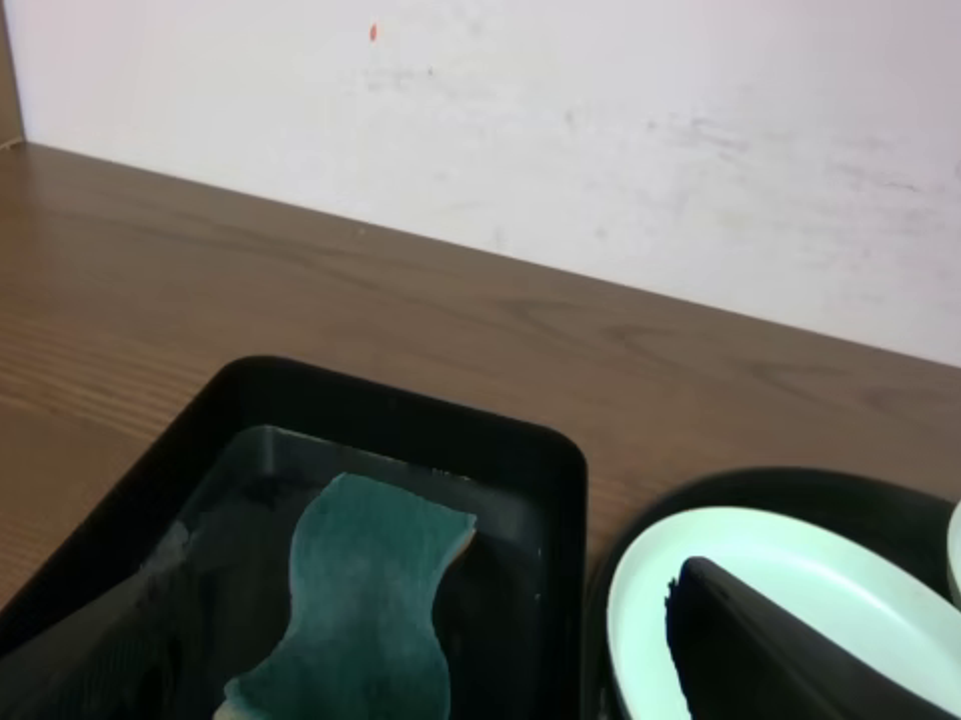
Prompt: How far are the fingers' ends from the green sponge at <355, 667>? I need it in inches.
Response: About 5.6 in.

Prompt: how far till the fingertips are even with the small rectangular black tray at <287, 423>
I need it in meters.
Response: About 0.231 m.

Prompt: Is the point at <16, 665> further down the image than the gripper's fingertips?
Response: Yes.

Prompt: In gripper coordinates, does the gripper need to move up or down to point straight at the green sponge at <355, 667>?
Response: Down.

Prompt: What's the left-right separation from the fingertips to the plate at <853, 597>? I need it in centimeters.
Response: 19.9 cm to the right.

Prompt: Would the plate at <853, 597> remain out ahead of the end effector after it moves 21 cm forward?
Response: No.

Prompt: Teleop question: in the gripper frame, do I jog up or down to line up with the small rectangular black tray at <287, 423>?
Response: Down.

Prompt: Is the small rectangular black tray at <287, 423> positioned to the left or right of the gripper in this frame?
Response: Left.

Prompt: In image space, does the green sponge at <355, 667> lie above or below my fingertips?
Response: Below.

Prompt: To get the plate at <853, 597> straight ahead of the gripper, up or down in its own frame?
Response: Down.

